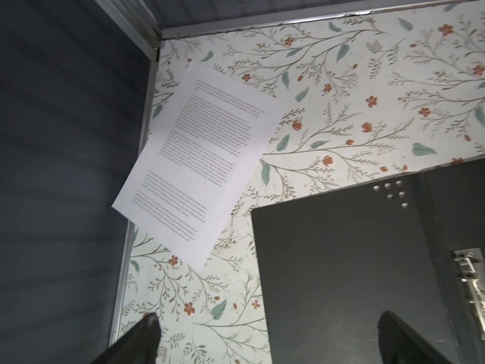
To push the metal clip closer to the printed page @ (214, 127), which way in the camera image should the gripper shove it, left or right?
left
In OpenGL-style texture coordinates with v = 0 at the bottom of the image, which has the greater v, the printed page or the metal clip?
the printed page
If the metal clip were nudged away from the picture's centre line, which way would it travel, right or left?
right
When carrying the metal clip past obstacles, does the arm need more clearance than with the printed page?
no
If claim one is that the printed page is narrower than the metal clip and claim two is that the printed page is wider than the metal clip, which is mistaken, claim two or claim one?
claim one
